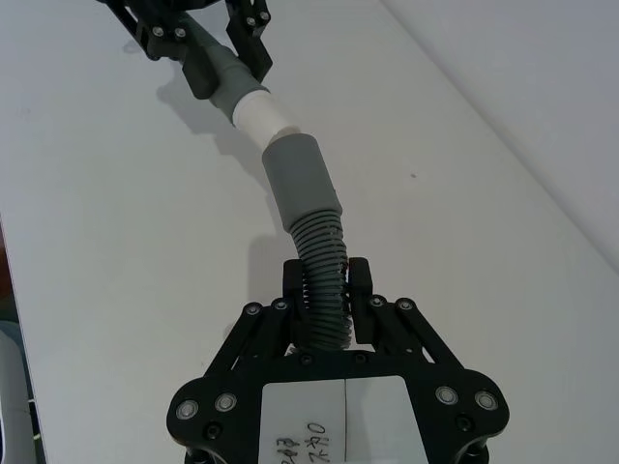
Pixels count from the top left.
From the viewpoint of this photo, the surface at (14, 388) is 60.7 cm away.
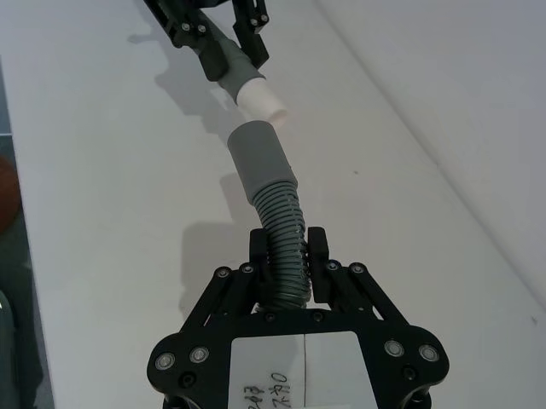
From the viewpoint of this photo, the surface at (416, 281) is 34.0 cm away.
